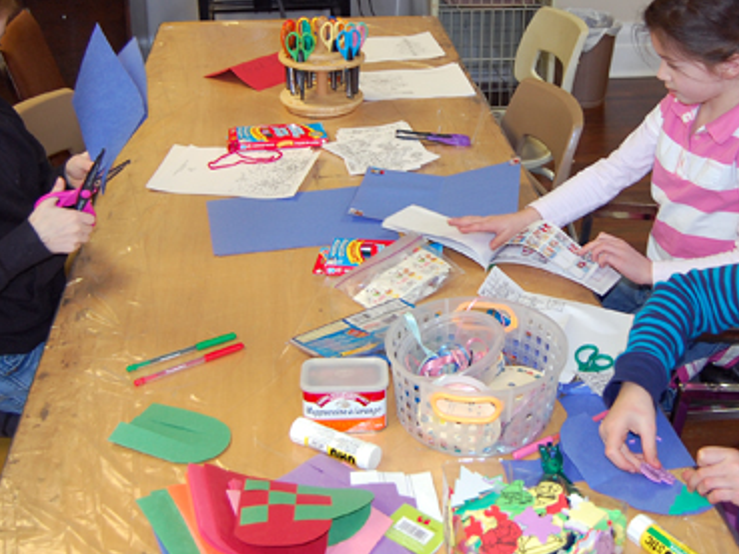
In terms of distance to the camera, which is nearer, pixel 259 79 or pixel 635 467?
pixel 635 467

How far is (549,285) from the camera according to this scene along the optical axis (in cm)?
136

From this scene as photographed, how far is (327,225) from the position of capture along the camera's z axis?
153 cm

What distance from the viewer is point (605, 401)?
43.6 inches

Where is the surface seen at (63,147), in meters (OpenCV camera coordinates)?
(-0.66, -0.28, 2.03)

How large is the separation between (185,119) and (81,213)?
70 centimetres

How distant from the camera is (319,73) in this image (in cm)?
197

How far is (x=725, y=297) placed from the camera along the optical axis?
1255mm

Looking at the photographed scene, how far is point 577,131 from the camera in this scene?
181cm

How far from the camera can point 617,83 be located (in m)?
4.26

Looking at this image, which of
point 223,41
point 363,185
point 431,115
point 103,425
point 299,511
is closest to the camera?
point 299,511

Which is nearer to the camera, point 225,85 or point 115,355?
point 115,355

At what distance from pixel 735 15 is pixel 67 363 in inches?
43.5

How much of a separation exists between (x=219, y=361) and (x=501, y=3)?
2.77m

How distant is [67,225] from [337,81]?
0.86m

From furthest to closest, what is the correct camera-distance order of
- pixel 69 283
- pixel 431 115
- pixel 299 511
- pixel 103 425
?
pixel 431 115 > pixel 69 283 > pixel 103 425 > pixel 299 511

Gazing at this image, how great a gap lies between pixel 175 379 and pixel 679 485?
2.01 feet

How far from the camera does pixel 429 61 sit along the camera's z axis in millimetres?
2306

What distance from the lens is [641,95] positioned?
13.5ft

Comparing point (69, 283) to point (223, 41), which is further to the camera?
point (223, 41)

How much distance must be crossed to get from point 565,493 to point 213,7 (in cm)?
313

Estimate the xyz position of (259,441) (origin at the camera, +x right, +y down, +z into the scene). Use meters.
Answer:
(-0.12, 0.18, 1.06)

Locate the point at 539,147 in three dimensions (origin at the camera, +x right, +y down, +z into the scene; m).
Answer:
(0.42, -0.32, 2.25)
